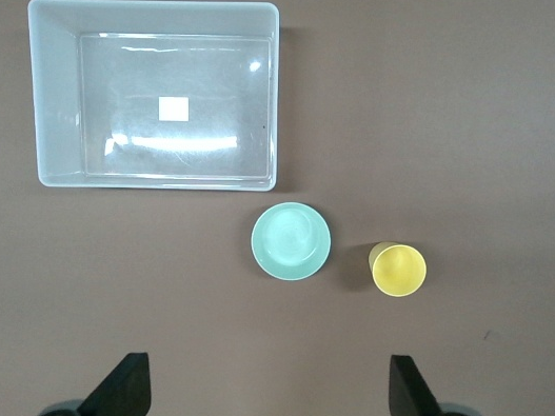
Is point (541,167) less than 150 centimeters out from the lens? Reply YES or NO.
YES.
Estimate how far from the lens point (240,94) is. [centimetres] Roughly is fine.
The depth is 64 centimeters.
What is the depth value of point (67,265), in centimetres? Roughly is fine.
I'd estimate 67 centimeters.
